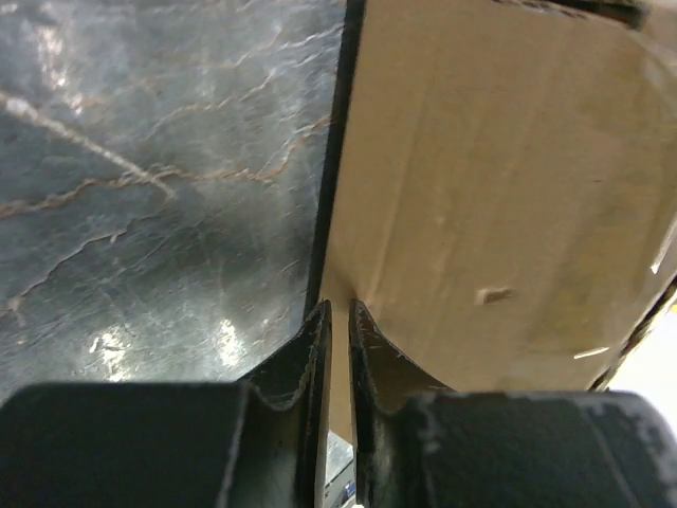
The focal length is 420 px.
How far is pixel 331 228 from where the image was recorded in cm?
14.3

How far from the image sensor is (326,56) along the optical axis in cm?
11.4

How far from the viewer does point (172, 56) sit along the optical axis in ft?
0.27

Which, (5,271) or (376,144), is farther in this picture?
(376,144)

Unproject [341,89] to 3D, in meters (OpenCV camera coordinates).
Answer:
(-0.001, -0.050, 0.124)

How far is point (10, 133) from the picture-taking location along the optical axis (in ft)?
0.23

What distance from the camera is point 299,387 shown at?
7.4 cm

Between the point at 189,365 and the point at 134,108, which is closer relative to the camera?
the point at 134,108

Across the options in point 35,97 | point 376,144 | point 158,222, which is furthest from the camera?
point 376,144

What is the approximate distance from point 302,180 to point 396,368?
70mm

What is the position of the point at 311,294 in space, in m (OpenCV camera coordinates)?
(-0.014, 0.016, 0.171)

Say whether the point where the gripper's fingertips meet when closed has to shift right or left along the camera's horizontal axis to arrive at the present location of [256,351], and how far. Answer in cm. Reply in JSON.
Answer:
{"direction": "left", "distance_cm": 3.2}

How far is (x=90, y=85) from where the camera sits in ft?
0.24

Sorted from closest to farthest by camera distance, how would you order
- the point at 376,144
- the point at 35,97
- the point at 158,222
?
the point at 35,97 < the point at 158,222 < the point at 376,144

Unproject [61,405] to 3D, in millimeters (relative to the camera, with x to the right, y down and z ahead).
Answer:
(-22, 12, 33)

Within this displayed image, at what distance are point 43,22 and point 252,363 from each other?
125mm

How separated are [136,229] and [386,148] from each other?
70 millimetres

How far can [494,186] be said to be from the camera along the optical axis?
0.378 feet

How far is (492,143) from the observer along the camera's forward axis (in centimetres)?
11.2

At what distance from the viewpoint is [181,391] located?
0.03m

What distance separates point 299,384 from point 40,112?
6.6 centimetres

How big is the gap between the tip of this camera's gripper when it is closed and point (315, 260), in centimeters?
2.2

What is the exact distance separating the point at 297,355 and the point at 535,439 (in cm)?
6.7

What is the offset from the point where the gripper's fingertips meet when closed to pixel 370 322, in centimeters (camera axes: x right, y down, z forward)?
(1.0, 0.0, -3.1)

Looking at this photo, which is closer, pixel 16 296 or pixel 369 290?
pixel 16 296
